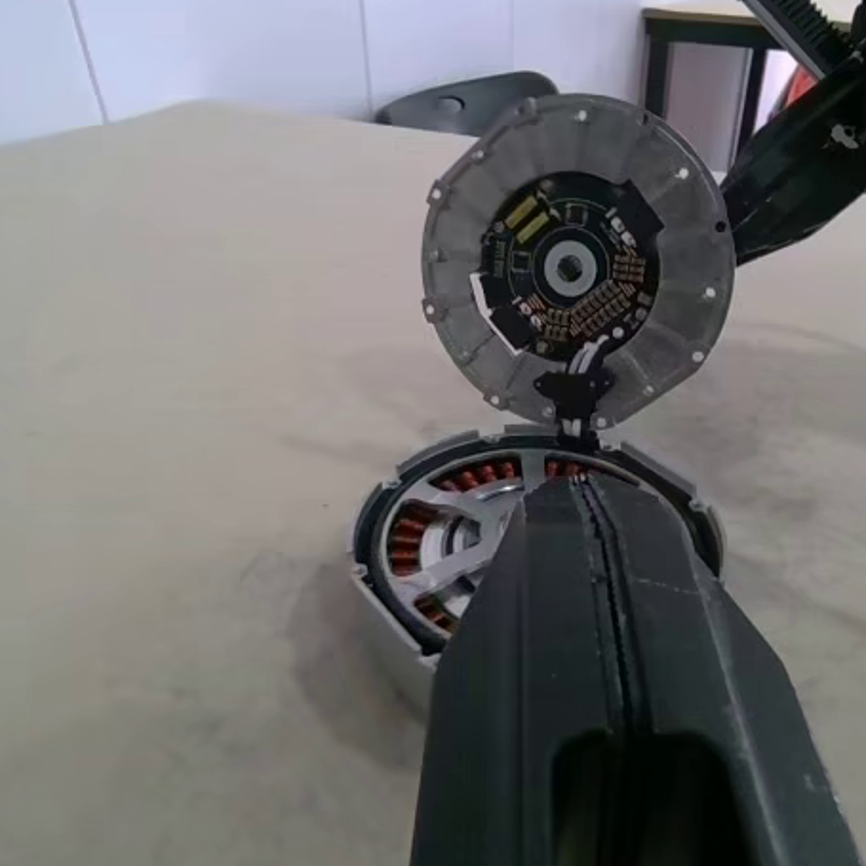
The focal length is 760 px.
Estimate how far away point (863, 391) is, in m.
0.294
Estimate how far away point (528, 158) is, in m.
0.184
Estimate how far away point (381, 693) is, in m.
0.177
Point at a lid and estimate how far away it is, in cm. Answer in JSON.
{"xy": [579, 248], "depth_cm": 18.6}
